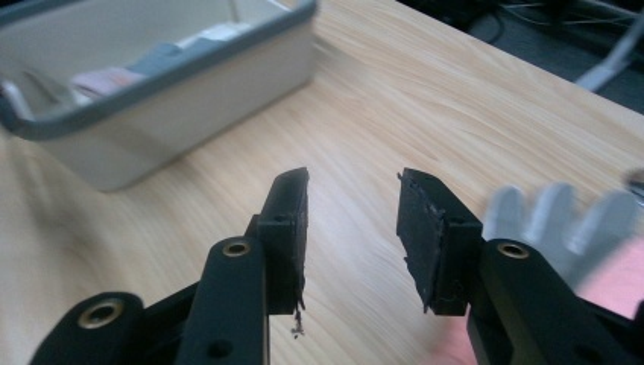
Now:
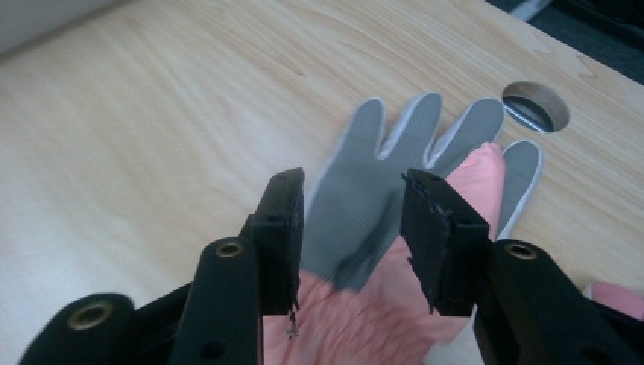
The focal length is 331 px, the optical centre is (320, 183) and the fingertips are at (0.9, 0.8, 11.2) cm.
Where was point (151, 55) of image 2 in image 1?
[310, 140]
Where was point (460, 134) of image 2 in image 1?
[602, 224]
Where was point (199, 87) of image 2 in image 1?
[353, 168]
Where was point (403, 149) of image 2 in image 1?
[548, 234]
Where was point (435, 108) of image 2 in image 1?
[570, 198]
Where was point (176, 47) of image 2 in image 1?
[330, 134]
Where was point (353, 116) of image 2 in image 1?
[494, 201]
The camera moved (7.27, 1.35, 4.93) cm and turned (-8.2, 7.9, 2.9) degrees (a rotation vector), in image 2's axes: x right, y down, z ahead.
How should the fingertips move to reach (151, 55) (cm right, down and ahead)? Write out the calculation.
In image 1: (310, 140)
Lens distortion: small
Without the rotation = (310, 140) rotated by (8.2, -7.9, -2.9) degrees = (259, 91)
Shift in x = 259 - 151 = 108 px
Pixels from centre = 259 - 320 = -61 px
Depth = (focal length · move right - pixels from centre · move ahead) / shift = (331 · 7.27 - (-61) · 4.93) / 108 = (2406.37 - (-300.73)) / 108 = 2707.1 / 108 = 25.1 cm
Right of the camera ≈ -13.0 cm
Down from the camera ≈ -9.8 cm
Offset = (right, down, depth) - fingertips = (-13.0, -9.8, 25.1) - (0.9, 0.8, 11.2) = (-13.9, -10.6, 13.9) cm
Is that point where the fingertips would close? no
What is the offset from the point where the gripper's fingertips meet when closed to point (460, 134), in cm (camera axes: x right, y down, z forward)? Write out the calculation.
In image 1: (602, 224)
Lens distortion: small
Without the rotation = (602, 224) rotated by (8.2, -7.9, -2.9) degrees = (531, 163)
Shift in x = 531 - 460 = 71 px
Pixels from centre = 531 - 320 = 211 px
Depth = (focal length · move right - pixels from centre · move ahead) / shift = (331 · 7.27 - 211 · 4.93) / 71 = (2406.37 - 1040.23) / 71 = 1366.14 / 71 = 19.2 cm
Right of the camera = (x - centre x) · depth / focal length = (460 - 320) · 19.2 / 331 = 8.1 cm
Down from the camera = (y - centre y) · depth / focal length = (134 - 183) · 19.2 / 331 = -2.8 cm
Offset = (right, down, depth) - fingertips = (8.1, -2.8, 19.2) - (0.9, 0.8, 11.2) = (7.2, -3.6, 8.0) cm
Is that point where the fingertips would close? no
